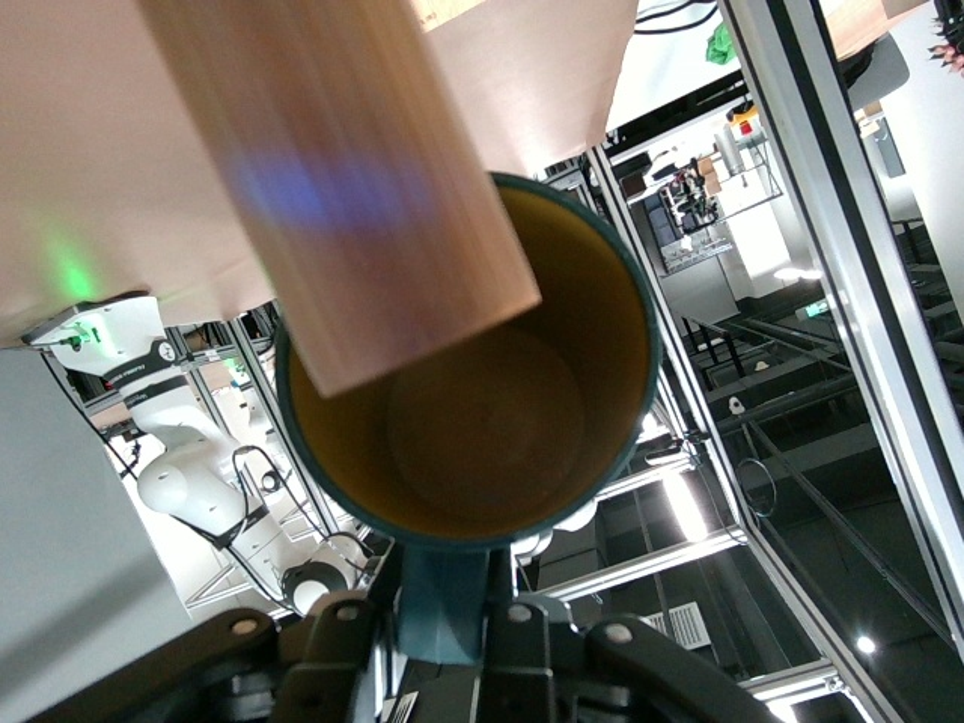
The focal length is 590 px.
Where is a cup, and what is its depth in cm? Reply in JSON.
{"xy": [473, 448], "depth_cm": 18.1}
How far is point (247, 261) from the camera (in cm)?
119.9
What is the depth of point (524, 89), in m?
0.912
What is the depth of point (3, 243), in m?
0.650
